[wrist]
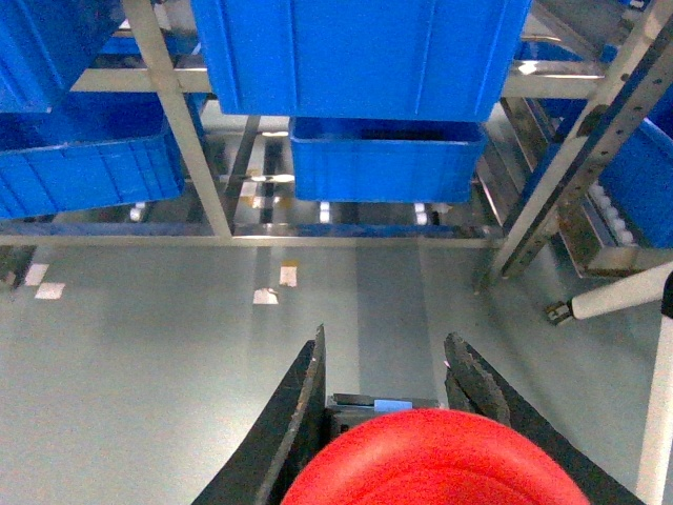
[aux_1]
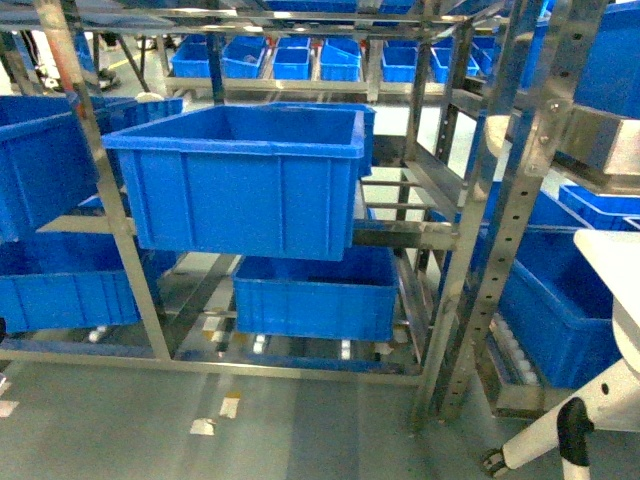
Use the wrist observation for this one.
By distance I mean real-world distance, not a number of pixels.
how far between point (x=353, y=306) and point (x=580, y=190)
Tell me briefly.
From point (x=353, y=306) to point (x=580, y=190) it is 607 mm.
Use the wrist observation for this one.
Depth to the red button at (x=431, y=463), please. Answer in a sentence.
Measured from the camera, the red button at (x=431, y=463) is 58 mm away.
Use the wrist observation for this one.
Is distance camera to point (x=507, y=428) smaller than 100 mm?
yep
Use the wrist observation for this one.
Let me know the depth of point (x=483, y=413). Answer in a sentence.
Seen from the camera, point (x=483, y=413) lies at a depth of 74 mm.
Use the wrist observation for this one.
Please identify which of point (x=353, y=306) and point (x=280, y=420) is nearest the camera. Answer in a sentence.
Point (x=353, y=306) and point (x=280, y=420) differ in depth, and the closer of them is point (x=280, y=420).
